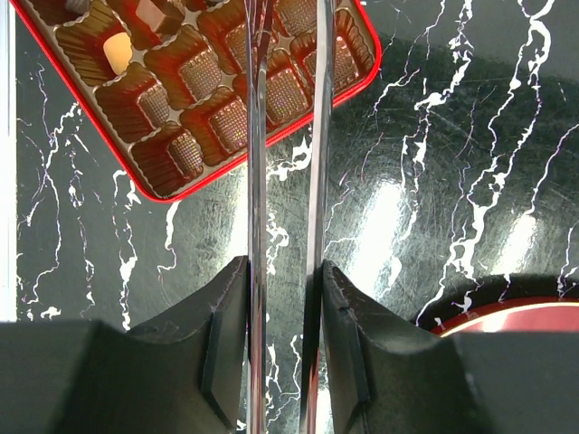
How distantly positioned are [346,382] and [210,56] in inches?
9.89

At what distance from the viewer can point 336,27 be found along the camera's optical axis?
0.789 ft

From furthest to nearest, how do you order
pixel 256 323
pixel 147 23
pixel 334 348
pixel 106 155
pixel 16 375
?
1. pixel 106 155
2. pixel 147 23
3. pixel 256 323
4. pixel 334 348
5. pixel 16 375

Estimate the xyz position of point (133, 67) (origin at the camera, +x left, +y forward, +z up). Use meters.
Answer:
(0.105, 0.233, 0.102)

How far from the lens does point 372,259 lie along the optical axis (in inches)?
11.81

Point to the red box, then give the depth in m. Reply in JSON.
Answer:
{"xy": [369, 65], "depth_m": 0.221}

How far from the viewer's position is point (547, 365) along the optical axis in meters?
0.03

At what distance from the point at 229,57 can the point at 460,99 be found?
6.81 inches

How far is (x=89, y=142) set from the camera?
0.30 meters

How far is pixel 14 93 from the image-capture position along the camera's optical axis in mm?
292

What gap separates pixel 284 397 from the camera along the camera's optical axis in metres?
0.35

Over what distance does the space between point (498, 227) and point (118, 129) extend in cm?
29.8

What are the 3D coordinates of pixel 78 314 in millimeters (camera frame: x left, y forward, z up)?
(211, 347, -93)

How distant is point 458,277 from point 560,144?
12.6 centimetres

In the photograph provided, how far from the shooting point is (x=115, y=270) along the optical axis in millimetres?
329

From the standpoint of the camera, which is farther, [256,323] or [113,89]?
[113,89]

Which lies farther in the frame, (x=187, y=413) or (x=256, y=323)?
(x=256, y=323)

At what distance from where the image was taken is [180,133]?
0.908 feet
